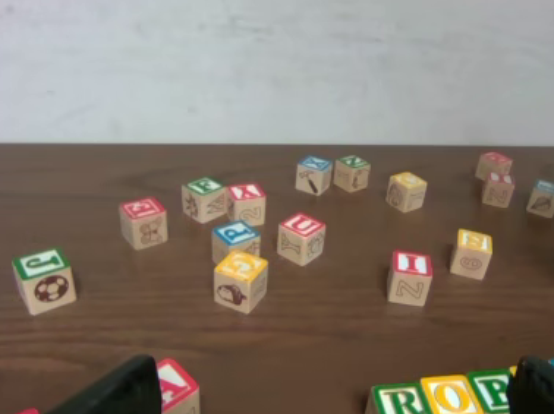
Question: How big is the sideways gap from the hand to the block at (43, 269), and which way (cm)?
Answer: left: 19.5 cm

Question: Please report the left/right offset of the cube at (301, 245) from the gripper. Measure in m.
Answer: left: 0.025 m

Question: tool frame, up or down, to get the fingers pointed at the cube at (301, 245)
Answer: down

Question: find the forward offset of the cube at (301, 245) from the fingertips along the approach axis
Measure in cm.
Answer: 27.5 cm

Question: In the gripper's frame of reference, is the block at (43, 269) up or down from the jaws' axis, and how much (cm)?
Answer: down: 10.2 cm

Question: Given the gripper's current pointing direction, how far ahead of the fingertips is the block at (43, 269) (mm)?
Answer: 200 mm

